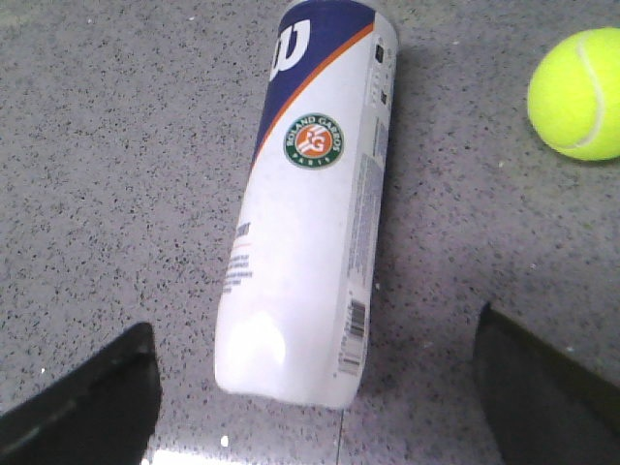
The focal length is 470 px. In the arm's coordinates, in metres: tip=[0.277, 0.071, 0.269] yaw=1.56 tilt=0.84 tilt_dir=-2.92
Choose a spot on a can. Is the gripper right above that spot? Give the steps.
Can: pixel (294, 315)
Where the gripper would land: (386, 401)
Offset right in the image ≈ -0.026 m
Offset up in the image ≈ 0.028 m
Image right, in the arm's axes = (cos(yaw), sin(yaw)) = (cos(1.56), sin(1.56)) = (0.011, 1.000)
Image up, in the arm's axes = (-sin(yaw), cos(yaw)) = (-1.000, 0.011)
Move = offset right × image right + offset up × image up = -0.026 × (0.011, 1.000) + 0.028 × (-1.000, 0.011) = (-0.028, -0.026) m
New position = tip + move = (0.277, 0.071) + (-0.028, -0.026) = (0.249, 0.045) m
Distance to move = √((-0.028)² + (-0.026)²) = 0.038 m
Lined up (within 0.02 m)? 0.038 ≥ 0.02, so no
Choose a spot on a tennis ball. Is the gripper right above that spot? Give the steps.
Tennis ball: pixel (573, 92)
Where the gripper would land: (386, 401)
Offset right in the image ≈ 0.107 m
Offset up in the image ≈ 0.127 m
Image right, in the arm's axes = (cos(yaw), sin(yaw)) = (cos(1.56), sin(1.56)) = (0.011, 1.000)
Image up, in the arm's axes = (-sin(yaw), cos(yaw)) = (-1.000, 0.011)
Move = offset right × image right + offset up × image up = 0.107 × (0.011, 1.000) + 0.127 × (-1.000, 0.011) = (-0.126, 0.108) m
New position = tip + move = (0.277, 0.071) + (-0.126, 0.108) = (0.151, 0.179) m
Distance to move = √((-0.126)² + 0.108²) = 0.166 m
Lined up (within 0.02 m)? 0.166 ≥ 0.02, so no
